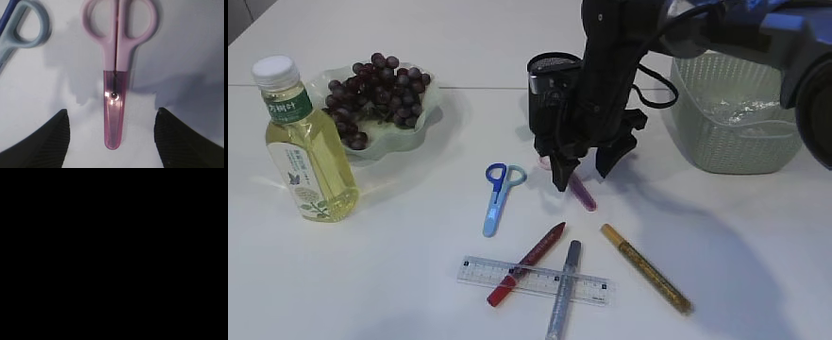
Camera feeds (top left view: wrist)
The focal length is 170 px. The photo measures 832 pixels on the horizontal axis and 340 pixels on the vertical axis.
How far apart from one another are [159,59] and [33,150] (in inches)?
3.84

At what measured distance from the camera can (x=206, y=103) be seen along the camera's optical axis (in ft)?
0.435

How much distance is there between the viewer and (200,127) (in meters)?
0.138

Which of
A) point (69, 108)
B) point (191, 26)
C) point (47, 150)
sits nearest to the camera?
point (47, 150)

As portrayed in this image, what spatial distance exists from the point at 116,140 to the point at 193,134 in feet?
0.251

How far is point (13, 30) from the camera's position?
0.424 feet

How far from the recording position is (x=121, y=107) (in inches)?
5.42

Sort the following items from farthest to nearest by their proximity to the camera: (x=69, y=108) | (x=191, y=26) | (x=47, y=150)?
1. (x=69, y=108)
2. (x=191, y=26)
3. (x=47, y=150)

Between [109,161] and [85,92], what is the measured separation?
0.067 meters

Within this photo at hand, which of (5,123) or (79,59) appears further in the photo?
(5,123)

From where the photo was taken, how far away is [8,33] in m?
0.127

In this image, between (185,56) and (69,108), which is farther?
(69,108)

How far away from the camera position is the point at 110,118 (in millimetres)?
140

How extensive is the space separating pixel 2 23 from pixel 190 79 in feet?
0.469

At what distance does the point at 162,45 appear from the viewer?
4.90 inches

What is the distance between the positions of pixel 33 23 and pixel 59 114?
0.072 meters

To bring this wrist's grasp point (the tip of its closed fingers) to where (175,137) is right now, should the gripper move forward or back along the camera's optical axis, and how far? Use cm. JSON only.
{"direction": "back", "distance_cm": 3.5}

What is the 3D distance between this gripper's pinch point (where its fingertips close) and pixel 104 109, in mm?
20

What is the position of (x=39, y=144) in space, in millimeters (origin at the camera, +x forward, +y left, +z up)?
(76, 32, -29)

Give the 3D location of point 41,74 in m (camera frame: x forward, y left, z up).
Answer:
(0.139, 0.057, 0.002)

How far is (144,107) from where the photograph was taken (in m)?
0.138

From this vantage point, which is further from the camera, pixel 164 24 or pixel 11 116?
pixel 11 116

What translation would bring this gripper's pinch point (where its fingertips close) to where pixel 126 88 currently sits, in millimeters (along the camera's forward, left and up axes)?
(14, -13, 16)

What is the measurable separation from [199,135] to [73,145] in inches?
4.32

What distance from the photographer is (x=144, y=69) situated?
13.0 centimetres

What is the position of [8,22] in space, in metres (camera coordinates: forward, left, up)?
(0.125, 0.075, 0.040)

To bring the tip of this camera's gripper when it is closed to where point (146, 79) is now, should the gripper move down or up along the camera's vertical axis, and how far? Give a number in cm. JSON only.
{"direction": "up", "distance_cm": 2.4}
